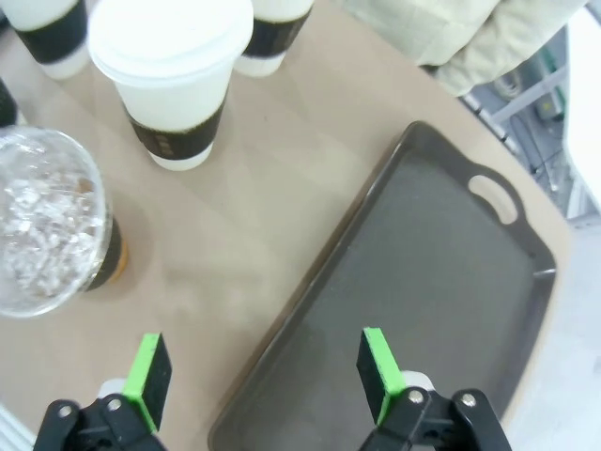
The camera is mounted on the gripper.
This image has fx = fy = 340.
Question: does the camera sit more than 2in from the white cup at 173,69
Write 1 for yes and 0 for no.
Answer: 1

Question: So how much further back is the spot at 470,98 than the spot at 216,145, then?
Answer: Around 53.1in.

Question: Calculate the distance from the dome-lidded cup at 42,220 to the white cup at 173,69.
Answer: Around 3.4in.

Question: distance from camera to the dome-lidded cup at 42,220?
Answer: Around 4.3in.

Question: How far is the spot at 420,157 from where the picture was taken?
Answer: Around 14.0in.

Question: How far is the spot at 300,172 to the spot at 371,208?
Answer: Around 3.0in.

